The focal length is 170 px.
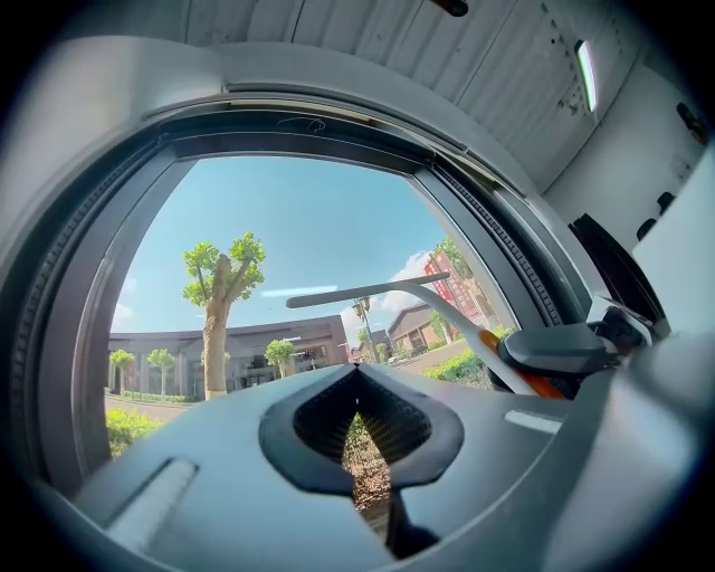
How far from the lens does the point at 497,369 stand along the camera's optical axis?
0.272 ft

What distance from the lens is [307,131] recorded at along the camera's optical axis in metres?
0.30

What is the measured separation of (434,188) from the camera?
458 millimetres

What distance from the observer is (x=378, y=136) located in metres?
0.37

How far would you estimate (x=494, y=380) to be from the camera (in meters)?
0.09

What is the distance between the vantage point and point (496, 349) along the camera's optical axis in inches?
3.48

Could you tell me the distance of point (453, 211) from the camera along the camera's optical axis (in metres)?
0.41

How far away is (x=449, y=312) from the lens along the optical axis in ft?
0.40

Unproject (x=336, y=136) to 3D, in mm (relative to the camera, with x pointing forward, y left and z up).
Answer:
(330, 50, 351)

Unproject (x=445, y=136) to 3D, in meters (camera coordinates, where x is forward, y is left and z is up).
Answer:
(0.936, -0.651, 1.085)

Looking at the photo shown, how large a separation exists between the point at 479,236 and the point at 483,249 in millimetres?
35

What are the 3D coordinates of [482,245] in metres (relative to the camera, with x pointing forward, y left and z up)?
(0.350, -0.302, 0.090)

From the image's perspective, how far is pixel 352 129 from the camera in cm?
33.7
